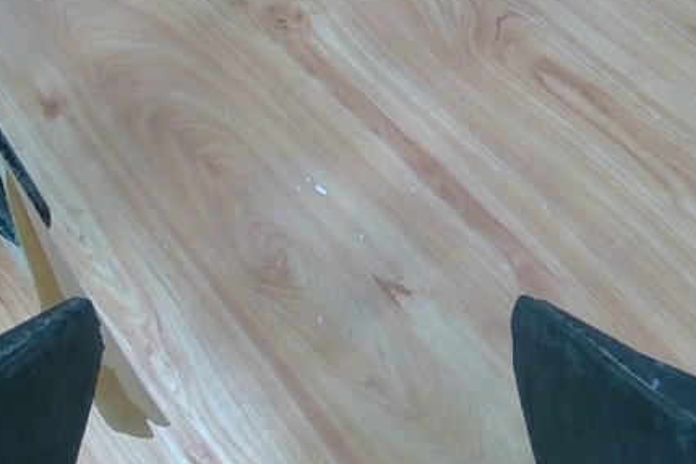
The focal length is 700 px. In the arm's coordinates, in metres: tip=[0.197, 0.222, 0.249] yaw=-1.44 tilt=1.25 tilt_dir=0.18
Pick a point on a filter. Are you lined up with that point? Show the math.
Filter: pixel (51, 271)
Where the gripper would land if lowered straight down: (364, 426)
Offset right in the picture ~ -0.073 m
Offset up in the picture ~ 0.025 m
Picture right, in the arm's axes = (cos(yaw), sin(yaw)) = (cos(-1.44), sin(-1.44)) = (0.130, -0.991)
Picture up, in the arm's axes = (-sin(yaw), cos(yaw)) = (0.991, 0.130)
Move = offset right * picture right + offset up * picture up = -0.073 * (0.130, -0.991) + 0.025 * (0.991, 0.130) = (0.015, 0.076) m
New position = tip + move = (0.197, 0.222) + (0.015, 0.076) = (0.212, 0.298) m
Length of the move = sqrt(0.015**2 + 0.076**2) = 0.077 m
Lined up (within 0.02 m)? 0.077 >= 0.02, so no
